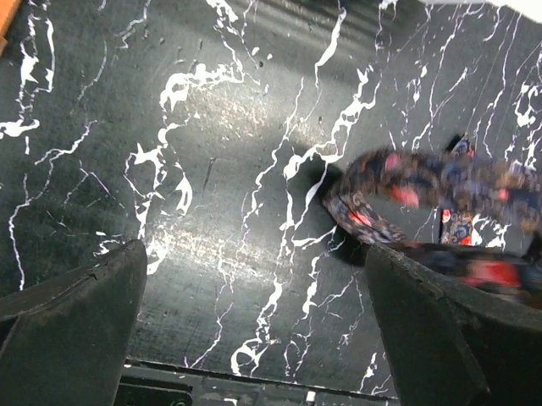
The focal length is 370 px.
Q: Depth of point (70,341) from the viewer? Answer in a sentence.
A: Point (70,341) sits 0.088 m from the camera.
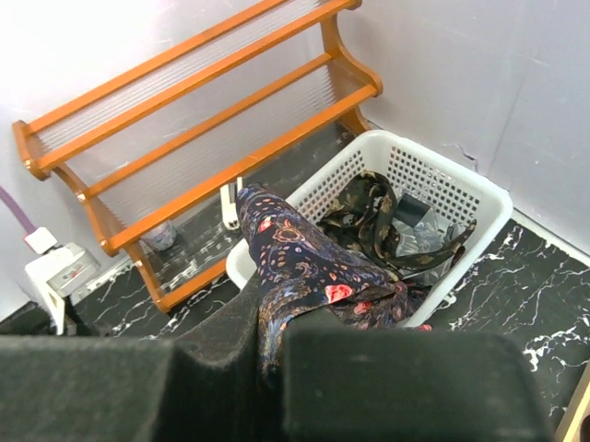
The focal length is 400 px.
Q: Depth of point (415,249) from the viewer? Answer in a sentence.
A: Point (415,249) sits 0.615 m from the camera.
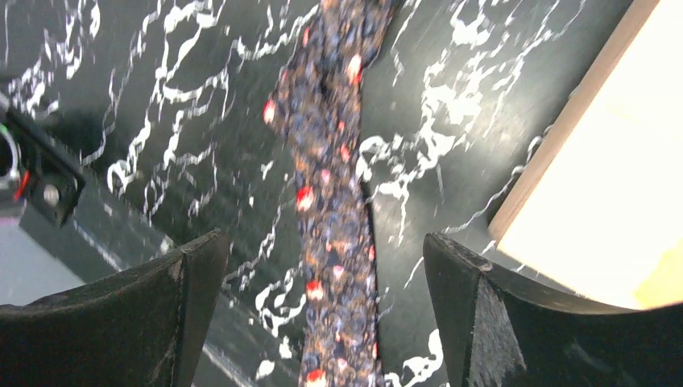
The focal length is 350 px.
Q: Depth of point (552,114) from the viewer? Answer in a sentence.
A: Point (552,114) sits 0.250 m from the camera.
